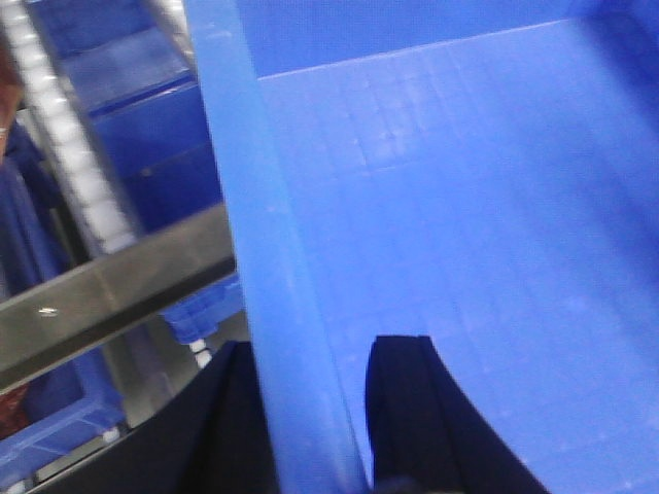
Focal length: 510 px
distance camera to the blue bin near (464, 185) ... 29.5 cm
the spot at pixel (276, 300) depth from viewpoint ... 11.3 cm
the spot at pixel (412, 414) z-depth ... 8.4 cm
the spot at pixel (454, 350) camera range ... 25.8 cm
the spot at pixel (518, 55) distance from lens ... 35.3 cm
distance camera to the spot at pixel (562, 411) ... 25.1 cm
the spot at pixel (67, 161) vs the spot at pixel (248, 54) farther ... The spot at pixel (67, 161)
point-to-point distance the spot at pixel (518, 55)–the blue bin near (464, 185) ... 12.2 cm
